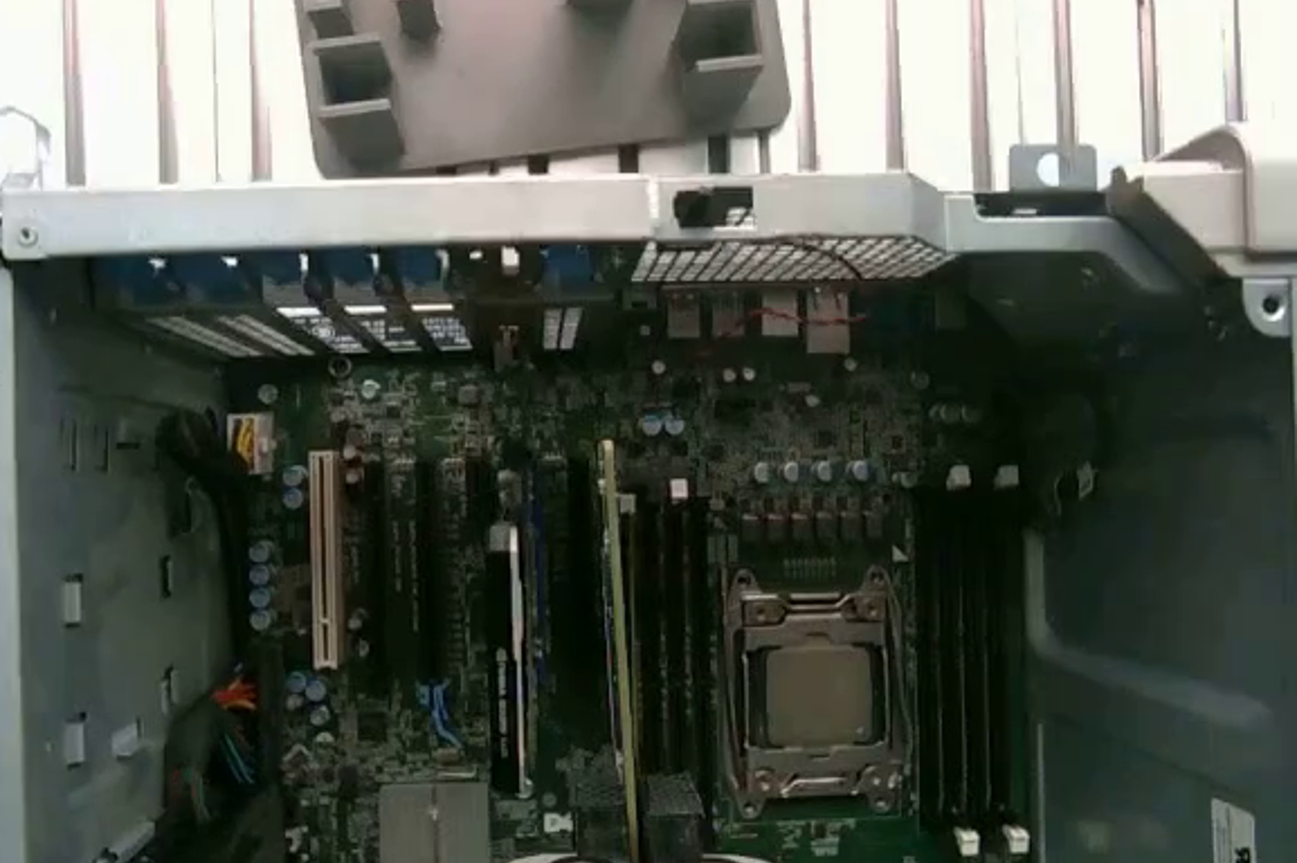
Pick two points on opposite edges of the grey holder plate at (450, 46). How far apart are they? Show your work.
True span ≈ 20.2 cm
Edges: (303, 50), (776, 12)
Span in pixels = √((776 - 303)² + (50 - 12)²) = 475 px
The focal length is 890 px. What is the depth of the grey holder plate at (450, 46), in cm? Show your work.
Distance = focal length · true span / span in pixels = 890 · 20.2 / 475 = 37.8 cm
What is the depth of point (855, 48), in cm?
39.3
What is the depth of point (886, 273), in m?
0.329
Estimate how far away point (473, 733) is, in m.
0.364
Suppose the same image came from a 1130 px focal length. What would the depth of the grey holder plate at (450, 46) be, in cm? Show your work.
Distance = focal length · true span / span in pixels = 1130 · 20.2 / 475 = 48.1 cm
